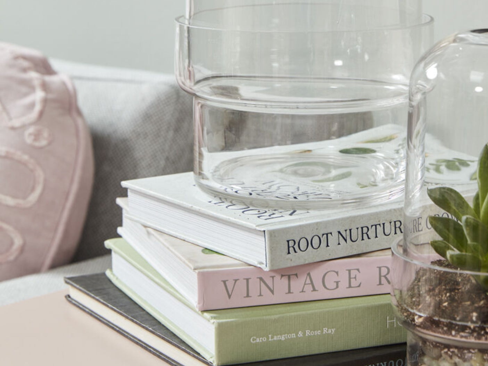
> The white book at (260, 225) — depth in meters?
0.973 m
